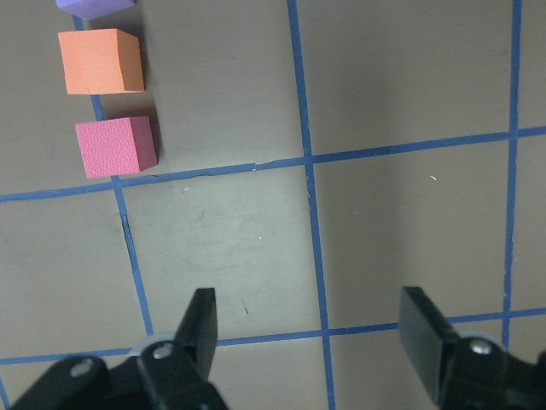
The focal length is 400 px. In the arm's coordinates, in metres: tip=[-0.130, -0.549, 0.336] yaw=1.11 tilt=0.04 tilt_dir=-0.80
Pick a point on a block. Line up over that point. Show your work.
Block: pixel (101, 59)
Going straight down, the gripper lands at: (299, 170)
Gap right in the picture: about -0.198 m
Gap up in the picture: about 0.125 m
Picture right, in the arm's axes = (cos(yaw), sin(yaw)) = (cos(1.11), sin(1.11)) = (0.445, 0.896)
Picture up, in the arm's axes = (-sin(yaw), cos(yaw)) = (-0.896, 0.445)
Move = gap right * picture right + gap up * picture up = -0.198 * (0.445, 0.896) + 0.125 * (-0.896, 0.445) = (-0.200, -0.122) m
Goal = tip + move = (-0.130, -0.549) + (-0.200, -0.122) = (-0.330, -0.671) m
Distance to move = sqrt((-0.200)^2 + (-0.122)^2) = 0.234 m
Already lined up (within 0.02 m)? 0.234 >= 0.02, so no
